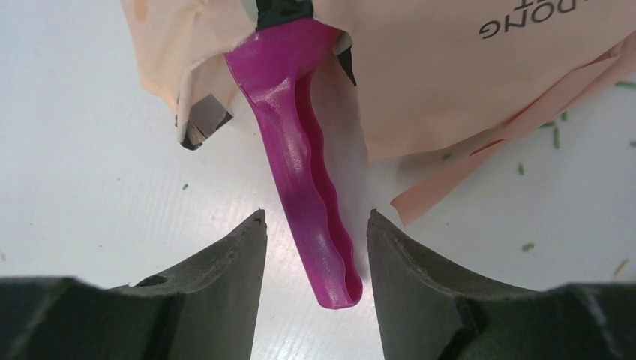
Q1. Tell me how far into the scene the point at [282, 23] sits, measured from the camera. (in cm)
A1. Close to 11.4 cm.

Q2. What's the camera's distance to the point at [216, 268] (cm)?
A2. It's about 8.3 cm away.

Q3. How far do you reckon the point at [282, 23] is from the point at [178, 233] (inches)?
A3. Estimated: 6.0 in.

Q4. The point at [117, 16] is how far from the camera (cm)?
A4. 20.3 cm from the camera.

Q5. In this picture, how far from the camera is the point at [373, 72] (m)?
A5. Looks like 0.138 m.

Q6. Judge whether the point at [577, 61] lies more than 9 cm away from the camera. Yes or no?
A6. yes

